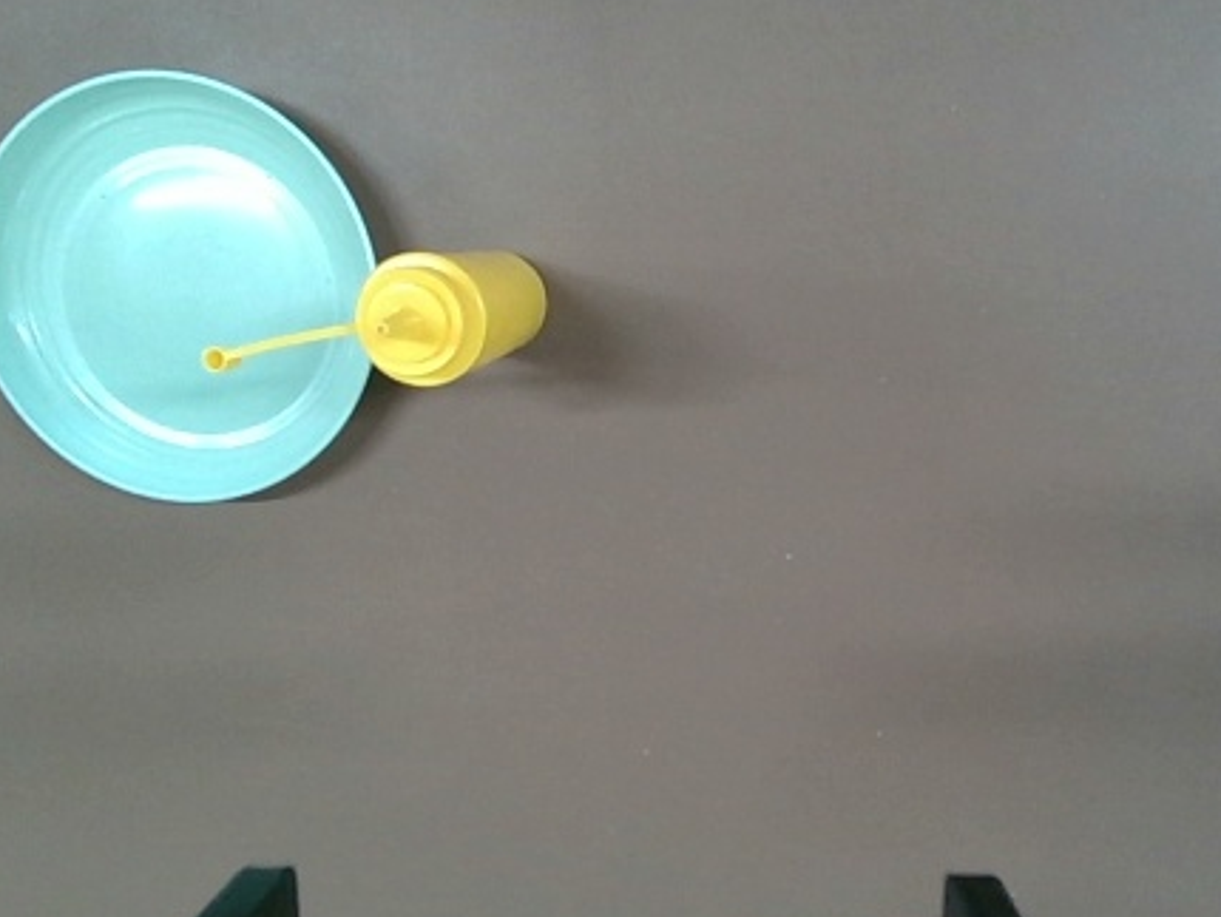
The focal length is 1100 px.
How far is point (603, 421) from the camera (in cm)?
53.8
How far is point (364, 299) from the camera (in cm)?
38.8
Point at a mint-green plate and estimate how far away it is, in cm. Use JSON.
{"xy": [163, 222], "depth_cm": 52.2}
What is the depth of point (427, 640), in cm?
56.9
